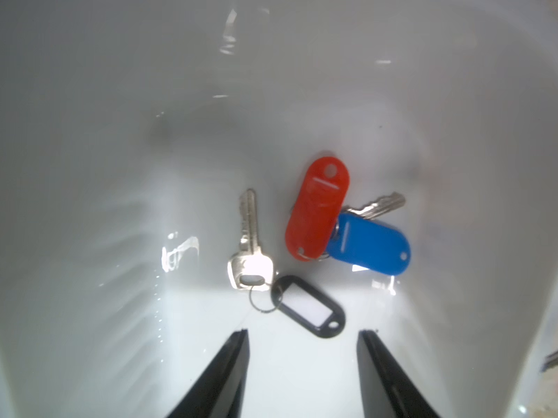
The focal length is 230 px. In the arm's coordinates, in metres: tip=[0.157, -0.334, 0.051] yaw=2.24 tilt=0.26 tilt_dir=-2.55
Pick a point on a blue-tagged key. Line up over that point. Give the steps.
Blue-tagged key: pixel (368, 244)
Spot straight below the gripper: (309, 288)
Gap right in the picture ≈ 0.029 m
Gap up in the picture ≈ 0.029 m
Picture right, in the arm's axes = (cos(yaw), sin(yaw)) = (cos(2.24), sin(2.24)) = (-0.620, 0.784)
Picture up, in the arm's axes = (-sin(yaw), cos(yaw)) = (-0.784, -0.620)
Move = gap right × picture right + gap up × picture up = 0.029 × (-0.620, 0.784) + 0.029 × (-0.784, -0.620) = (-0.041, 0.005) m
New position = tip + move = (0.157, -0.334) + (-0.041, 0.005) = (0.116, -0.329) m
Length of the move = √((-0.041)² + 0.005²) = 0.041 m
Lined up before the move (within 0.02 m)? 0.041 ≥ 0.02, so no
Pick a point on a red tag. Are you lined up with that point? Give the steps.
Red tag: pixel (316, 209)
Spot straight below the gripper: (309, 288)
Gap right in the picture ≈ 0.004 m
Gap up in the picture ≈ 0.047 m
Picture right, in the arm's axes = (cos(yaw), sin(yaw)) = (cos(2.24), sin(2.24)) = (-0.620, 0.784)
Picture up, in the arm's axes = (-sin(yaw), cos(yaw)) = (-0.784, -0.620)
Move = gap right × picture right + gap up × picture up = 0.004 × (-0.620, 0.784) + 0.047 × (-0.784, -0.620) = (-0.039, -0.026) m
New position = tip + move = (0.157, -0.334) + (-0.039, -0.026) = (0.118, -0.360) m
Length of the move = √((-0.039)² + (-0.026)²) = 0.047 m
Lined up (within 0.02 m)? 0.047 ≥ 0.02, so no
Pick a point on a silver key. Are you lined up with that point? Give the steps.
Silver key: pixel (249, 263)
Spot straight below the gripper: (309, 288)
Gap right in the picture ≈ -0.032 m
Gap up in the picture ≈ 0.015 m
Picture right, in the arm's axes = (cos(yaw), sin(yaw)) = (cos(2.24), sin(2.24)) = (-0.620, 0.784)
Picture up, in the arm's axes = (-sin(yaw), cos(yaw)) = (-0.784, -0.620)
Move = gap right × picture right + gap up × picture up = -0.032 × (-0.620, 0.784) + 0.015 × (-0.784, -0.620) = (0.008, -0.034) m
New position = tip + move = (0.157, -0.334) + (0.008, -0.034) = (0.165, -0.368) m
Length of the move = √(0.008² + (-0.034)²) = 0.035 m
Lined up (within 0.02 m)? 0.035 ≥ 0.02, so no
